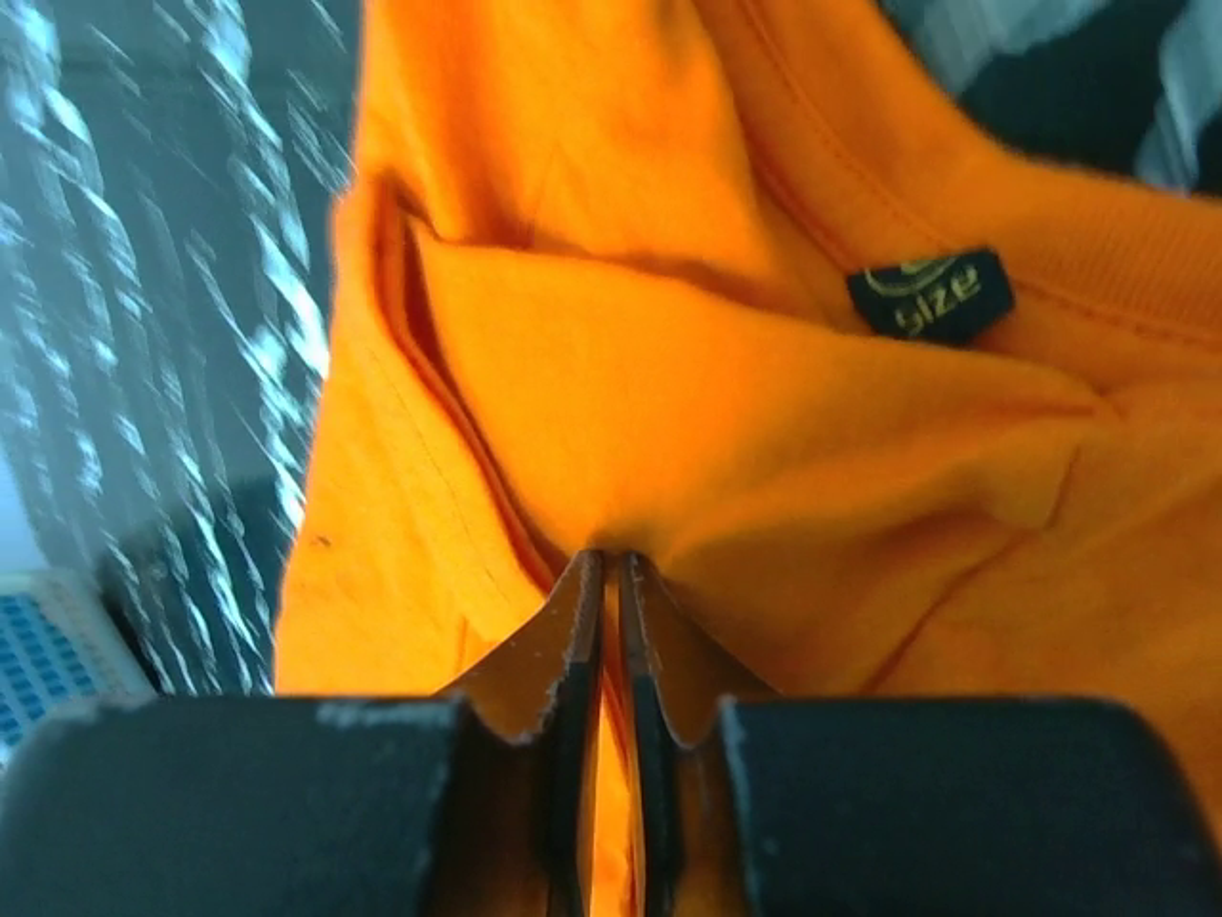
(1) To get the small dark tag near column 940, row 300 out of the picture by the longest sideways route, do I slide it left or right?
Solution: Left.
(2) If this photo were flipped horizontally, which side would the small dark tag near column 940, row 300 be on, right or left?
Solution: Left.
